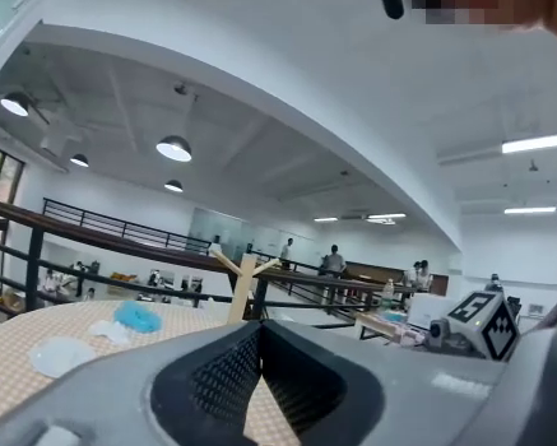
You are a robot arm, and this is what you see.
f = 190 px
<question>Is the surface at (115, 122) less than 8 m away from where the picture was taken? Return a boolean.</question>
<answer>true</answer>
<question>Pick the nearer of the surface at (384, 80) and the surface at (139, 339).</question>
<answer>the surface at (139, 339)</answer>
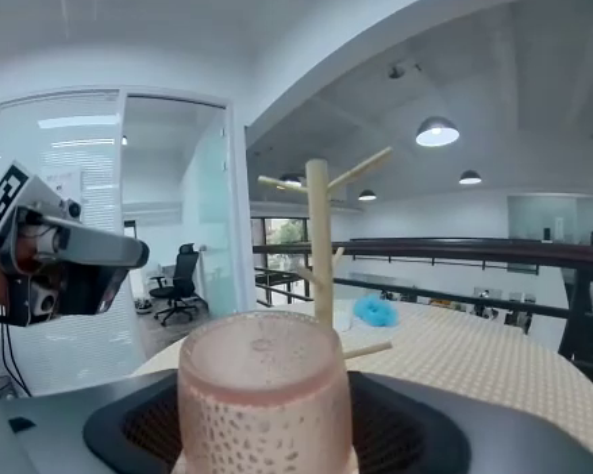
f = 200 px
<question>Is the mug tree at (318, 238) less than 0.09 m away from where the picture was taken? Return a boolean.</question>
<answer>false</answer>
<question>Pick the nearer of the surface at (188, 115) and the surface at (156, 230).</question>
<answer>the surface at (188, 115)</answer>
